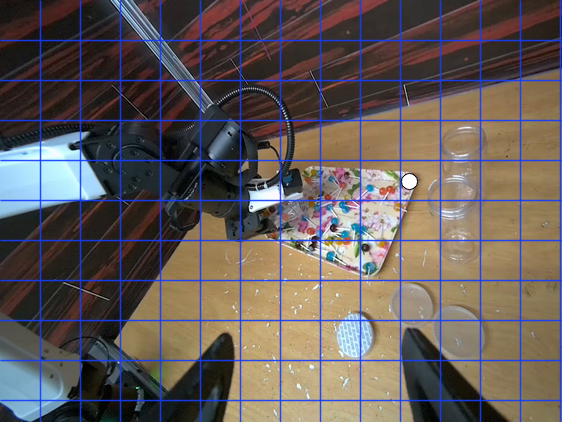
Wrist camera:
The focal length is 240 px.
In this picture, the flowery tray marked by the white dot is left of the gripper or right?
Right
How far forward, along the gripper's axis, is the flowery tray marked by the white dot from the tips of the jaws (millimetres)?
367 mm
